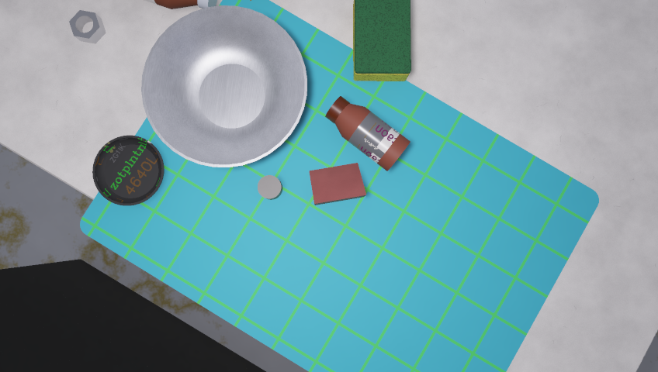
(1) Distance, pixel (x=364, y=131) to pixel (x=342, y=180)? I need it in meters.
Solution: 0.062
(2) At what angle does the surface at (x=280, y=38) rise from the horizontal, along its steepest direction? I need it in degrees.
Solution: 60
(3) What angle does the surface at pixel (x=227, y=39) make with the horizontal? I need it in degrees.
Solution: 41
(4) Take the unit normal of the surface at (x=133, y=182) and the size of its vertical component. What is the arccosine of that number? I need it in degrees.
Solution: 0
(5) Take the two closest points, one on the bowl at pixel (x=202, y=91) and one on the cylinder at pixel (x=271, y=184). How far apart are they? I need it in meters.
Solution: 0.026
